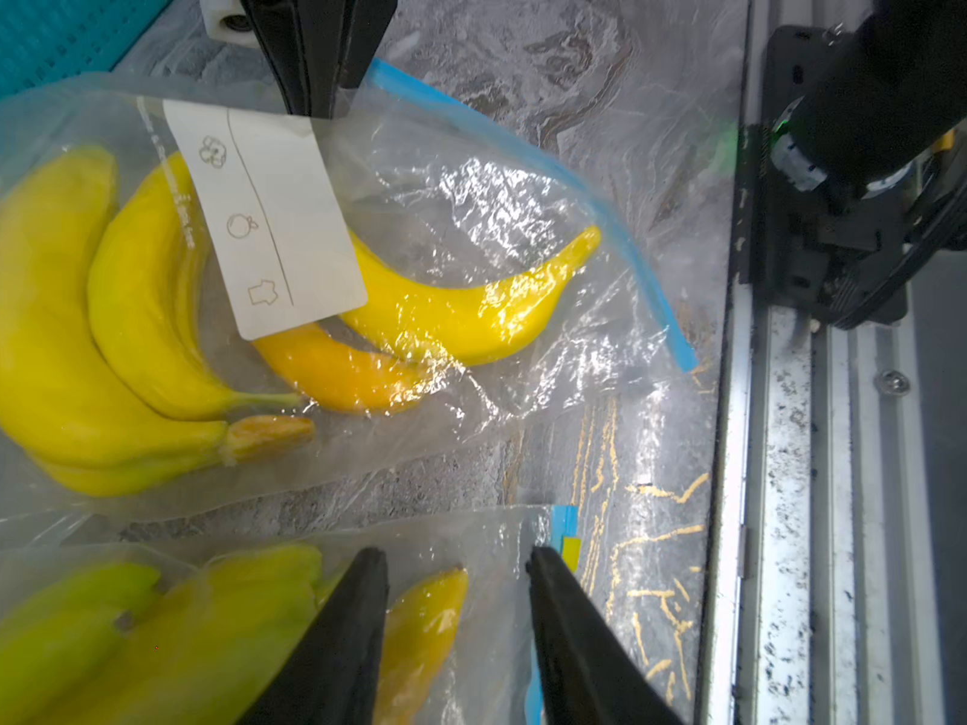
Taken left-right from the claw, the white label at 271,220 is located 0.065 meters left.
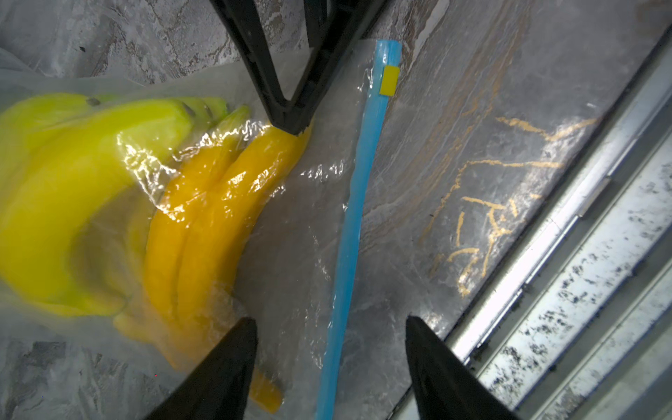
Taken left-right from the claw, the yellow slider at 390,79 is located 0.035 meters right.
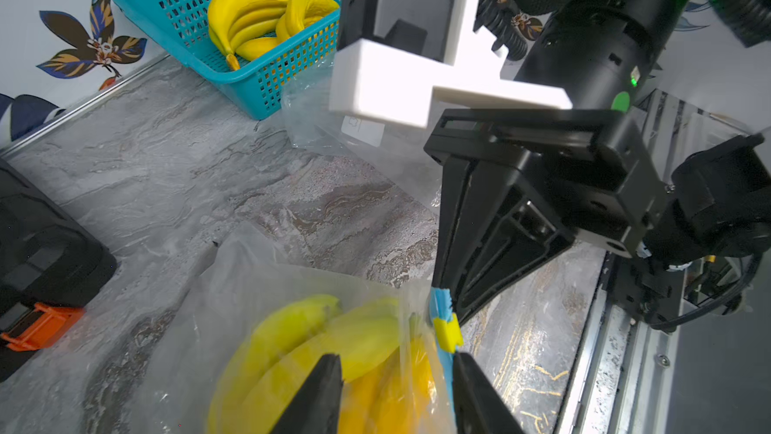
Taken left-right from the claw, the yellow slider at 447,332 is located 0.021 meters right.
